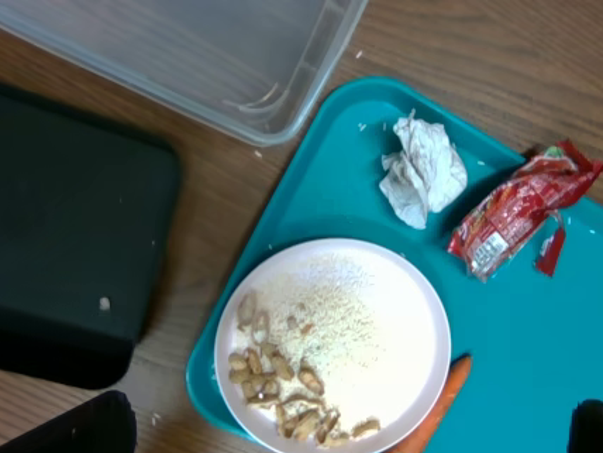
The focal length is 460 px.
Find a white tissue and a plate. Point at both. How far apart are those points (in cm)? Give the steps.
White tissue: pixel (426, 181), depth ≈ 32.7 cm
Plate: pixel (334, 263), depth ≈ 35.9 cm
Offset in the image plane ≈ 8.9 cm
Depth offset = 35.9 − 32.7 = 3.2 cm
Total distance = √(offset in the image plane² + depth offset²) = √(8.9² + 3.2²) = 9.5 cm
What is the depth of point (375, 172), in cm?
35.9
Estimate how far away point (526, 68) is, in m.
0.364
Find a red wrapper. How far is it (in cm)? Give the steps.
Pixel: (551, 182)
Edges: (485, 280), (573, 146)
Size in the image = √((573 − 485)² + (280 − 146)²) = 160 px
Physical size ≈ 12.2 cm
Distance = focal length × physical size / size in the image = 460 × 12.2 / 160 = 35.1 cm
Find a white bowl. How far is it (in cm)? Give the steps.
Pixel: (410, 291)
Edges: (216, 350), (450, 350)
Size in the image = 450 − 216 = 234 px
Physical size ≈ 18.6 cm
Distance = focal length × physical size / size in the image = 460 × 18.6 / 234 = 36.6 cm
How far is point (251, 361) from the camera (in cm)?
36.2
